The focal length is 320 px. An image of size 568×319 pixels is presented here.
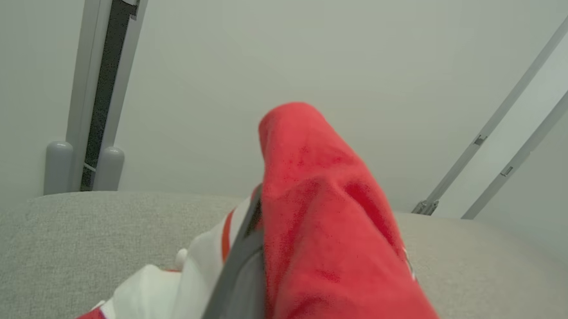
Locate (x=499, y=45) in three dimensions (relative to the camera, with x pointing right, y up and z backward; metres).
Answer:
(0.560, 0.296, -0.818)

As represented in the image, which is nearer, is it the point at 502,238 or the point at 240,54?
the point at 240,54

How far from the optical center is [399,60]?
0.715 metres

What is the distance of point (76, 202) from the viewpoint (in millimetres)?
302

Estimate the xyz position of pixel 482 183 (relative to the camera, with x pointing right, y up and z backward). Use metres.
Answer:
(0.684, -0.082, -1.072)

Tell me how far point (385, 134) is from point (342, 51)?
300 mm

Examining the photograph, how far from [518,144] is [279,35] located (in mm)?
881

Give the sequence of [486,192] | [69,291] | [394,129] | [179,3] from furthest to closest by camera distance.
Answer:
1. [486,192]
2. [394,129]
3. [179,3]
4. [69,291]

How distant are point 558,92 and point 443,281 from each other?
34.23 inches

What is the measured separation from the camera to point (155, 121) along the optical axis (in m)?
0.572

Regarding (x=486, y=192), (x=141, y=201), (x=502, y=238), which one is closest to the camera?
(x=141, y=201)

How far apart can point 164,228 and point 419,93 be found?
2.350 feet

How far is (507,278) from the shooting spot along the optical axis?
0.493m

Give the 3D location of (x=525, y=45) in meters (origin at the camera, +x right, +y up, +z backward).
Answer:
(0.663, 0.315, -0.859)

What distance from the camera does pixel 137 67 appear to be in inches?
19.97

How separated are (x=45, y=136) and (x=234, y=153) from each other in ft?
1.109

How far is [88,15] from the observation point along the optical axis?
17.33 inches

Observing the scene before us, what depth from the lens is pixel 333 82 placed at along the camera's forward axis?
2.222 ft

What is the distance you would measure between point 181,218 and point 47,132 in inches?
13.69

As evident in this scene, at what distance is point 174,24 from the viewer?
49.2 centimetres

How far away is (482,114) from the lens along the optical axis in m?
0.974

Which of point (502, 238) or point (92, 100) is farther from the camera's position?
point (502, 238)
